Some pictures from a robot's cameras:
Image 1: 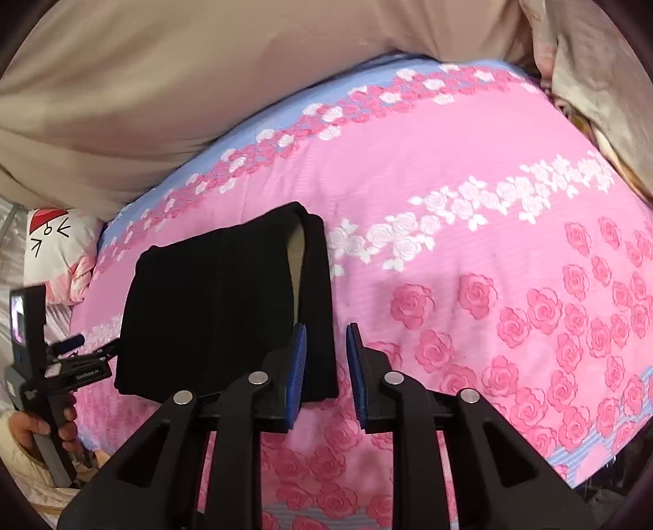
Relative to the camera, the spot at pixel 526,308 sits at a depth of 14 cm.
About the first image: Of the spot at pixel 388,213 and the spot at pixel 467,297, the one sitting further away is the spot at pixel 388,213.
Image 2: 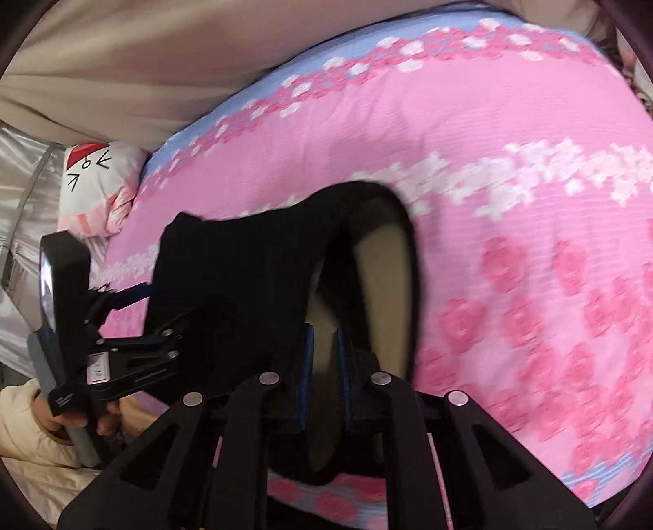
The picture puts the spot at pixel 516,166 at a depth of 15 cm.
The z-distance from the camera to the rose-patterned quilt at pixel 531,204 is 14 cm.
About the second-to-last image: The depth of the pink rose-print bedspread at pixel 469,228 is 19 cm.
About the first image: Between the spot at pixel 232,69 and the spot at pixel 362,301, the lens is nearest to the spot at pixel 362,301.
